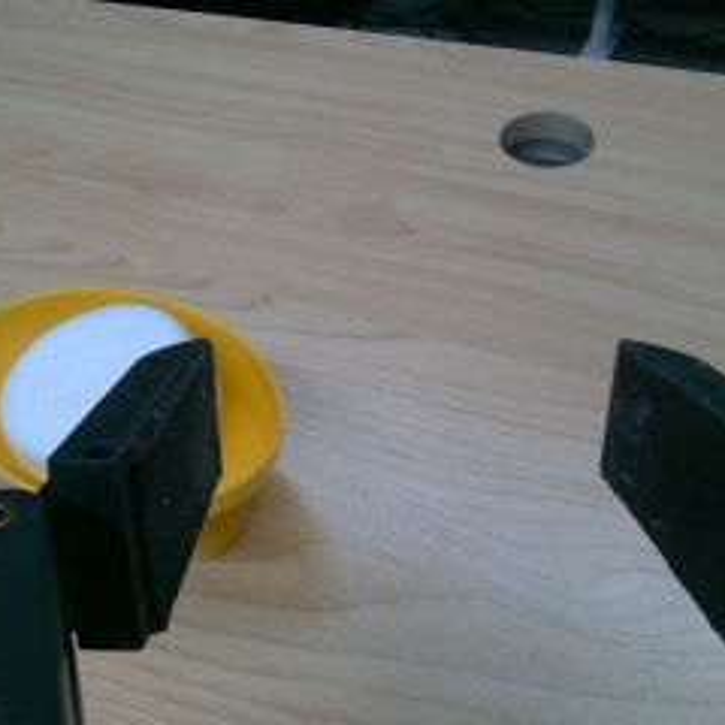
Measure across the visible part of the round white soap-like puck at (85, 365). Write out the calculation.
Actual size ≈ 5.9 cm
Edges: (9, 442), (146, 305)
Size in the image = √((146 − 9)² + (442 − 305)²) = 194 px
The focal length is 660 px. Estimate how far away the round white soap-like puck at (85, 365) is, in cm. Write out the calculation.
Distance from the camera = focal length × actual size / size in the image = 660 × 5.9 / 194 = 20.1 cm
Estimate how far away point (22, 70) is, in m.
0.447
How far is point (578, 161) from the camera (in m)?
0.356
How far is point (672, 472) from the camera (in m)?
0.088
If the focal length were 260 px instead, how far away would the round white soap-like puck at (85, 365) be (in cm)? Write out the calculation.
Distance from the camera = focal length × actual size / size in the image = 260 × 5.9 / 194 = 7.9 cm
